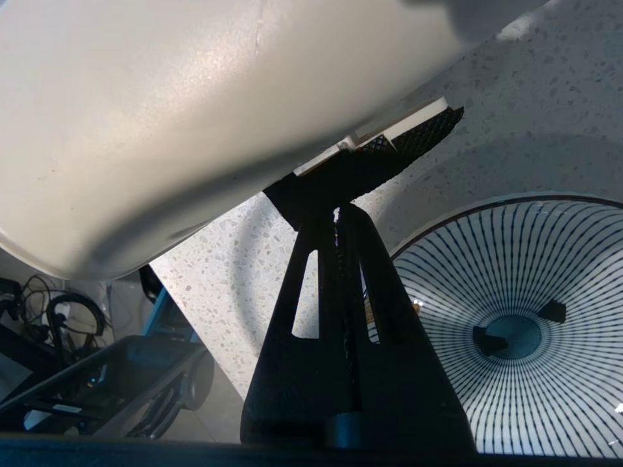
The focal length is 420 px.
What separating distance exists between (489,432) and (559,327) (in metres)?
0.083

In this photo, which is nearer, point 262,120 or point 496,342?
point 262,120

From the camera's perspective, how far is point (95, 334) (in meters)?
1.402

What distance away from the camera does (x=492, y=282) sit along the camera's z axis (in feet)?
0.751

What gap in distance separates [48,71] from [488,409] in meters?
0.284

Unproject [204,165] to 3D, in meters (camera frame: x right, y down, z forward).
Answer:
(-0.018, -0.012, 0.070)

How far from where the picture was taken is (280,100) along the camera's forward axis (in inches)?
2.56

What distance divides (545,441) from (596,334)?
0.248ft

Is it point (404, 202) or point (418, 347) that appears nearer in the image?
point (418, 347)

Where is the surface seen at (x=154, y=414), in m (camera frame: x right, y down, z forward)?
(-0.244, 0.280, 0.636)

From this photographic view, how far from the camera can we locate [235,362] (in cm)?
29.7

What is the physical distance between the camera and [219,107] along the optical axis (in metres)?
0.064

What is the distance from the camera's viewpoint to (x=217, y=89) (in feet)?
0.204

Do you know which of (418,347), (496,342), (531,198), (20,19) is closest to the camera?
(20,19)

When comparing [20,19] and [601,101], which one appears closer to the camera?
[20,19]

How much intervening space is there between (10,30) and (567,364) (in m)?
0.284

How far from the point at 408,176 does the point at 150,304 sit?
0.964 meters

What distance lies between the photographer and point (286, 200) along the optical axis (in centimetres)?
11.7

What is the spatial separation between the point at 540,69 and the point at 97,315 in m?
1.483

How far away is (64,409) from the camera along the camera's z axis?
0.599 m

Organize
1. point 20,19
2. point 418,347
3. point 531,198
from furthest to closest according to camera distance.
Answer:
1. point 531,198
2. point 418,347
3. point 20,19

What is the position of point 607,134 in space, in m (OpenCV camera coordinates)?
(0.140, -0.047, 0.204)

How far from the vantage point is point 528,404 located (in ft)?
0.840
